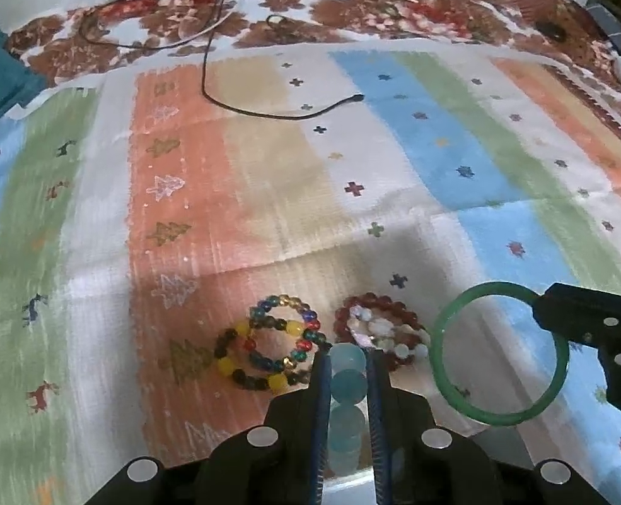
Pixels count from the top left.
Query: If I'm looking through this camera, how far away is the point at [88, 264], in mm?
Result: 317 millimeters.
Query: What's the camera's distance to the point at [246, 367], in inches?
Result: I'd say 10.9 inches.
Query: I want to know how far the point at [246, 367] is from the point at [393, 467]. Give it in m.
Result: Approximately 0.221 meters.
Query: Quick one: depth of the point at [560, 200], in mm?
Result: I'd say 416 millimeters.
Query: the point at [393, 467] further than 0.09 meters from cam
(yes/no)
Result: No
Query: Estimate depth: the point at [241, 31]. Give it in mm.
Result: About 630 millimeters from the camera.
